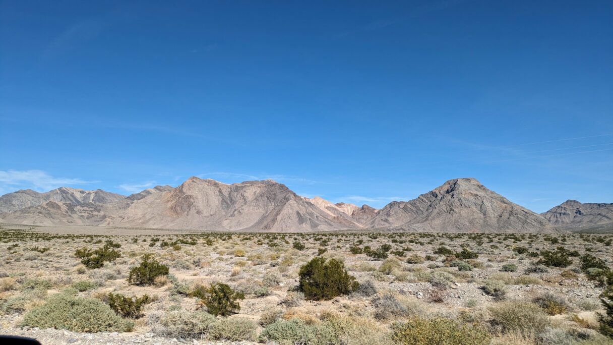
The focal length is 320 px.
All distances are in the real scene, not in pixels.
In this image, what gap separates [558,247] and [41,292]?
3819 cm

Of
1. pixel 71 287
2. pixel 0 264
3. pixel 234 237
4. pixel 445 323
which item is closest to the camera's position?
pixel 445 323

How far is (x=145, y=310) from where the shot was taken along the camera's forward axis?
33.2 ft

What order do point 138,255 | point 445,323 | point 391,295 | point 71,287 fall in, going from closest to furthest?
point 445,323, point 391,295, point 71,287, point 138,255

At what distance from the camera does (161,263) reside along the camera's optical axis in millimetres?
21328

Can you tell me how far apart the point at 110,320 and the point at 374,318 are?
22.7ft

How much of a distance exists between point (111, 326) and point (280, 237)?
51.2 meters

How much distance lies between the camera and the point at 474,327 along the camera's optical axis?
6.85 meters

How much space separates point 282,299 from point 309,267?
180cm

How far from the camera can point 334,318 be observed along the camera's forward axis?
26.3 ft

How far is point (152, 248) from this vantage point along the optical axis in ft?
109

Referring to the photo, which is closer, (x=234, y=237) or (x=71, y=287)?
(x=71, y=287)

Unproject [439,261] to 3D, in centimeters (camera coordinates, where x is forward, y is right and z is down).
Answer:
(2259, 930, 617)

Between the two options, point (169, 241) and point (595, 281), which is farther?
point (169, 241)

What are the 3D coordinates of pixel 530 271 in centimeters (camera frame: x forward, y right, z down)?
(1738, 1200, 529)

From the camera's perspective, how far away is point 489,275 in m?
15.8

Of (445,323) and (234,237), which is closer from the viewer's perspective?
(445,323)

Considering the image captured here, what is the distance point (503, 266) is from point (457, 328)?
14201 millimetres

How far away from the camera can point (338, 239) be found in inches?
2099

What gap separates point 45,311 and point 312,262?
8.44 metres

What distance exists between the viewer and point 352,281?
13164mm

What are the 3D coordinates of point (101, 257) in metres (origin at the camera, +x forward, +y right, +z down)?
(19.55, -12.37, 5.16)

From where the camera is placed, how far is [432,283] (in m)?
13.3
